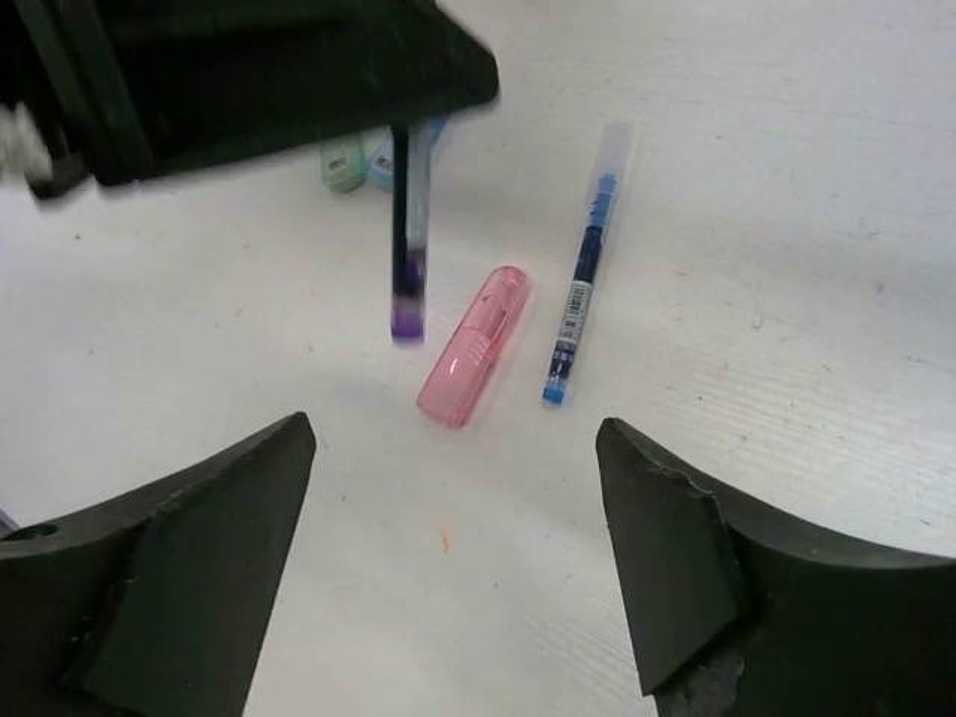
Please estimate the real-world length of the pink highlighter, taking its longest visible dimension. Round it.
about 9 cm

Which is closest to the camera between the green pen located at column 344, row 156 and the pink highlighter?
the pink highlighter

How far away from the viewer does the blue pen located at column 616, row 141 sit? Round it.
about 29 cm

